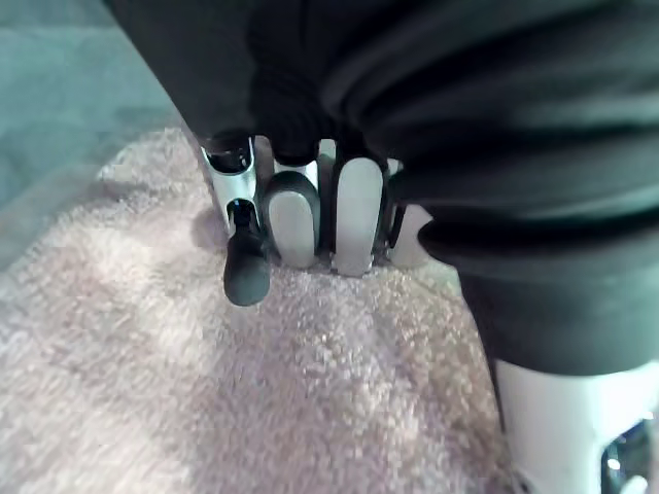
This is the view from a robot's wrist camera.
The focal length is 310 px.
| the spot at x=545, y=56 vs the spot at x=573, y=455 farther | the spot at x=573, y=455 |
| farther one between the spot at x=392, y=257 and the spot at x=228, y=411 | the spot at x=392, y=257 |
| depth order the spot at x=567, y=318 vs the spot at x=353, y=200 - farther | the spot at x=353, y=200 |
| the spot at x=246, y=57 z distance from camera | 0.067 m |
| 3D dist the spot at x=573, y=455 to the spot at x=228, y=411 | 0.094 m |
